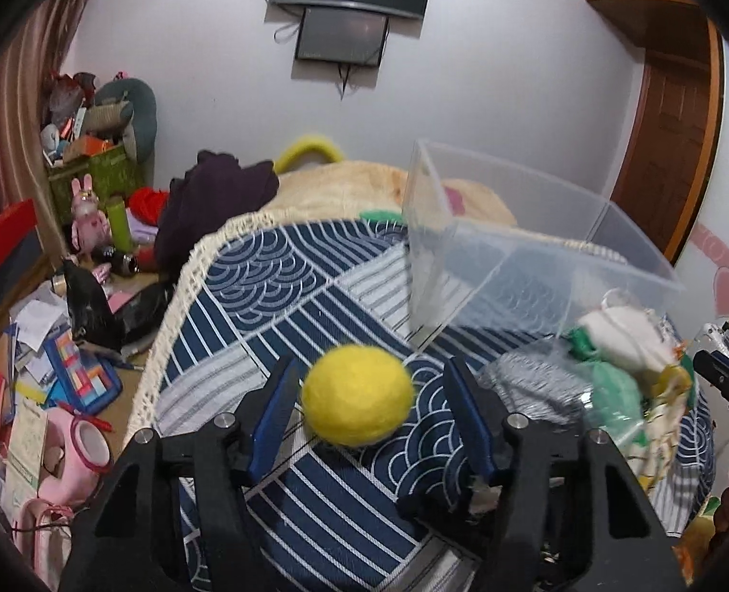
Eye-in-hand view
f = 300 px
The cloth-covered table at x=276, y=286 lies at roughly 189mm from the camera.
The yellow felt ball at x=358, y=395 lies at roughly 106mm from the camera.
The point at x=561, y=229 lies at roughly 281mm from the camera.
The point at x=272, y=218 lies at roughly 269mm from the camera.
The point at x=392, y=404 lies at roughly 108mm from the camera.
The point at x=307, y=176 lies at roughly 719mm from the camera.
